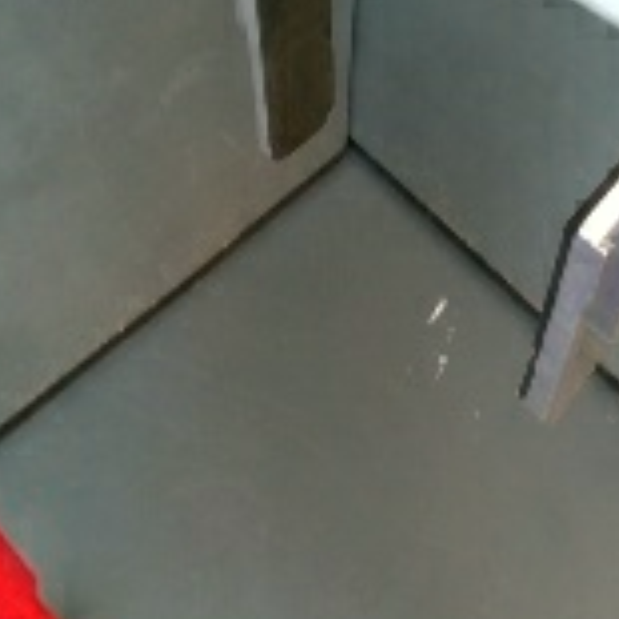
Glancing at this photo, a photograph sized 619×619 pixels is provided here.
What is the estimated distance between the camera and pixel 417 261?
1.292 feet

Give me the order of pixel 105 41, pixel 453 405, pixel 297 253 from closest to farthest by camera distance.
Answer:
pixel 453 405 → pixel 105 41 → pixel 297 253

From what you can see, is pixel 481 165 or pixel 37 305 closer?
pixel 37 305

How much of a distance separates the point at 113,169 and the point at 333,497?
7.43 inches

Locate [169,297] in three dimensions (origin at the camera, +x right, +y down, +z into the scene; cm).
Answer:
(-8.4, -0.5, 39.4)

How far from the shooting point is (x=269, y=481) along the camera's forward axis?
0.325 meters

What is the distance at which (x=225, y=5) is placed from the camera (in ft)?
1.325

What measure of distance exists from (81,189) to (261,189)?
10.8 cm

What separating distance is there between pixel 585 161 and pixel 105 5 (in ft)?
0.913

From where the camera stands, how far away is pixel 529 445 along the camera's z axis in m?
0.322

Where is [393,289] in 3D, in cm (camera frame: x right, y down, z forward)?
(5.2, -0.9, 38.4)

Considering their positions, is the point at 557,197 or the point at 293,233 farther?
the point at 293,233

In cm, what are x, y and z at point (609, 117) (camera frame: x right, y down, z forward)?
(16.3, -7.8, 33.0)

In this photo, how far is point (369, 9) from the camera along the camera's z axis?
0.428m

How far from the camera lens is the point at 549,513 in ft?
0.989

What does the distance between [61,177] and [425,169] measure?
21.9cm

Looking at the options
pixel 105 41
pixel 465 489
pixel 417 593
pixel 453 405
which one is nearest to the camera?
pixel 417 593

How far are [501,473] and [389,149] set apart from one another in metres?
0.192

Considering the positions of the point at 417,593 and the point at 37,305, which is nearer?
the point at 417,593

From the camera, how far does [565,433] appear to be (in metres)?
0.323

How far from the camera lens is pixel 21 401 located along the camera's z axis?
1.148 ft

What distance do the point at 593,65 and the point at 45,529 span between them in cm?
33.7

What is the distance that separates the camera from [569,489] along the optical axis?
307 mm
